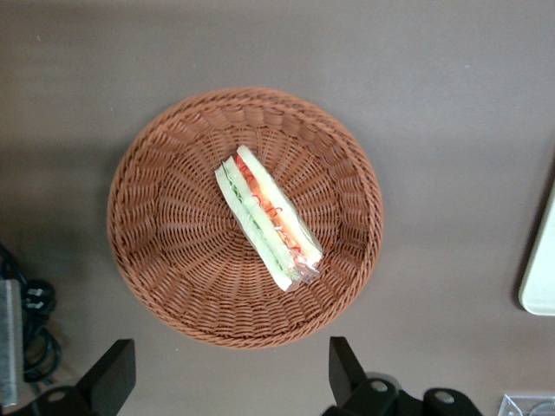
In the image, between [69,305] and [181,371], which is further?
[181,371]

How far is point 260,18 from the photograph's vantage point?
0.35 meters

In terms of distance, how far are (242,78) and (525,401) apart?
0.64 meters

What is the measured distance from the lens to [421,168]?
1.347 feet

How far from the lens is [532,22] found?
37.3cm

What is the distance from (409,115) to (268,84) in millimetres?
168

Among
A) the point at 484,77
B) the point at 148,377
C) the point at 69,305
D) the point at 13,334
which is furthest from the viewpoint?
the point at 148,377

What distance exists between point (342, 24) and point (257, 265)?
29.0cm

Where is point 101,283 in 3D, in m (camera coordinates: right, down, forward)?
(-0.227, 0.091, 0.425)

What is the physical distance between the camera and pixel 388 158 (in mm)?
404

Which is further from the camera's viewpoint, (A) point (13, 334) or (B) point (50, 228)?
(B) point (50, 228)

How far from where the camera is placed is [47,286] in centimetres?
41.1

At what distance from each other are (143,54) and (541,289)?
1.937ft

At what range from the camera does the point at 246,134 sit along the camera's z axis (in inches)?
14.61

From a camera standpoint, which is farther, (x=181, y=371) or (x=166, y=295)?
(x=181, y=371)

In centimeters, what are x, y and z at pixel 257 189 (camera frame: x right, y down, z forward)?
(-2.2, -2.2, 32.8)

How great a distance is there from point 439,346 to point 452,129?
0.31 meters

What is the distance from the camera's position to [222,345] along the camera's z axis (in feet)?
1.31

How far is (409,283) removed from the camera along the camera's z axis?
0.45 meters

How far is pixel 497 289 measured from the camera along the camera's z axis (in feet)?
1.53

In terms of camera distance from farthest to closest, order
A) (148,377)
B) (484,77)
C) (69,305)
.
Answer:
(148,377)
(69,305)
(484,77)

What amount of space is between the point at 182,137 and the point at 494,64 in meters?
0.36

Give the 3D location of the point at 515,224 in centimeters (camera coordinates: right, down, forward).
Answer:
(31.1, 1.7, 44.0)
